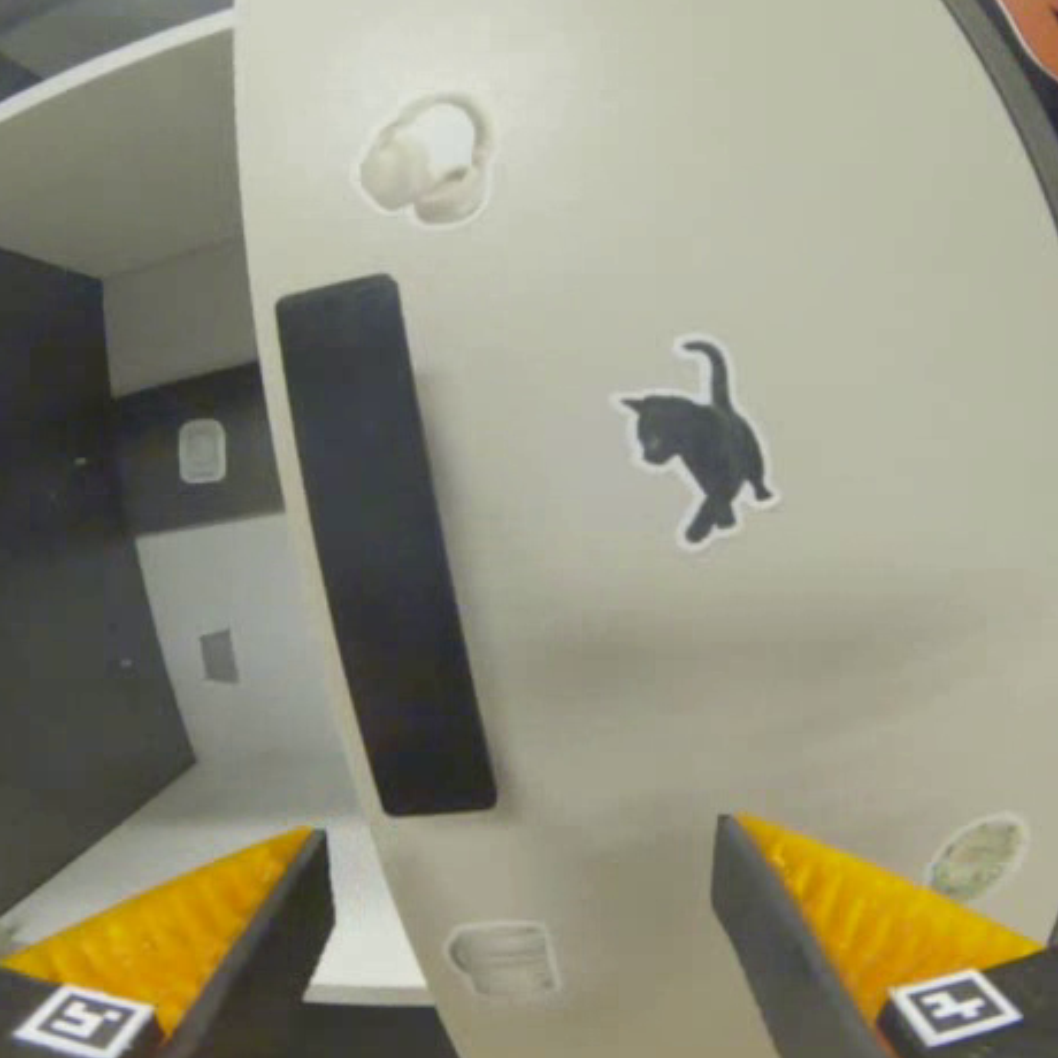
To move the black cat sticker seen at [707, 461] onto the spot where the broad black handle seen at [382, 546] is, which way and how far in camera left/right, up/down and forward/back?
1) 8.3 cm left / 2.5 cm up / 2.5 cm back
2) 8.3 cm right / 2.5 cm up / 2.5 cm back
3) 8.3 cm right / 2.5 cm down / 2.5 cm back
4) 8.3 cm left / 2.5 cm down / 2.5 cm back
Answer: 4
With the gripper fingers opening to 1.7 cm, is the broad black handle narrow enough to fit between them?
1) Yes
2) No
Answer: 2
